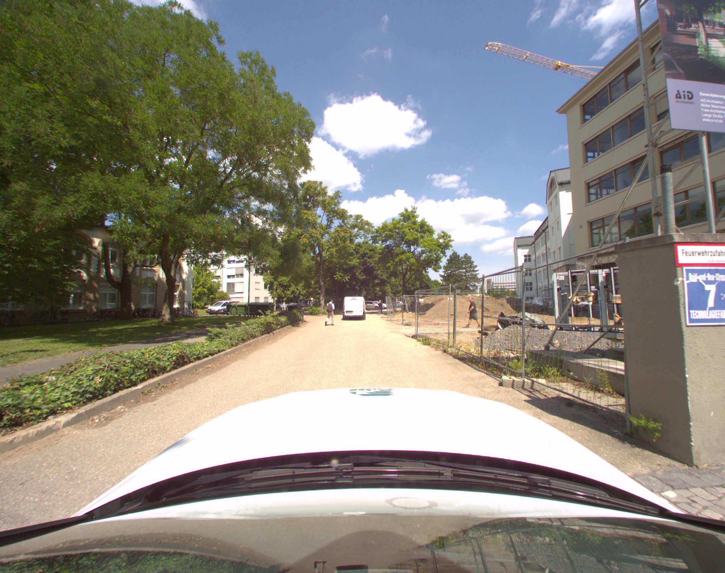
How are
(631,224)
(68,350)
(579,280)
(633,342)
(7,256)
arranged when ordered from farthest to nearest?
(631,224) > (7,256) > (68,350) > (579,280) > (633,342)

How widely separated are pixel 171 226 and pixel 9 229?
4.46 metres

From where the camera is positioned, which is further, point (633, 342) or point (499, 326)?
point (499, 326)

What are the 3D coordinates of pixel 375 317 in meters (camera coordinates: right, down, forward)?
(0.80, 3.18, 27.13)

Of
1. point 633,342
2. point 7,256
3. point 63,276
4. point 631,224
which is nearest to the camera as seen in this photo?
point 633,342

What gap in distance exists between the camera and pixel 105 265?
73.5 ft

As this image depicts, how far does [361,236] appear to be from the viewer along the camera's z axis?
102ft

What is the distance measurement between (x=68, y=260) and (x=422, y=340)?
50.1 feet

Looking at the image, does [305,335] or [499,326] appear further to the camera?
[305,335]

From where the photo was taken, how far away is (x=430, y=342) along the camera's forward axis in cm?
930

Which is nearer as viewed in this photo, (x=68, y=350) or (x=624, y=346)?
(x=624, y=346)

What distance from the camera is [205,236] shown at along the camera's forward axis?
9042 millimetres

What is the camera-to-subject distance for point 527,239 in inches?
3075

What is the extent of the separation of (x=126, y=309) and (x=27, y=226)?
511 inches

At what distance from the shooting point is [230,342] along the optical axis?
7860 millimetres

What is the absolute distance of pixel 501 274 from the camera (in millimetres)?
5409

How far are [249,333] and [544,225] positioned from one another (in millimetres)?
73545

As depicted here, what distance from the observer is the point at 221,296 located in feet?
169

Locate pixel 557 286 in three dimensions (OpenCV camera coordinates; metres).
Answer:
(2.68, 0.02, 3.82)

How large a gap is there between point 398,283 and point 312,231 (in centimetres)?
4267

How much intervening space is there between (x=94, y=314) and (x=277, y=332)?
63.2 ft

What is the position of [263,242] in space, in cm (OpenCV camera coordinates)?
(-439, -178, 1141)

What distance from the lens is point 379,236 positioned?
3186 cm
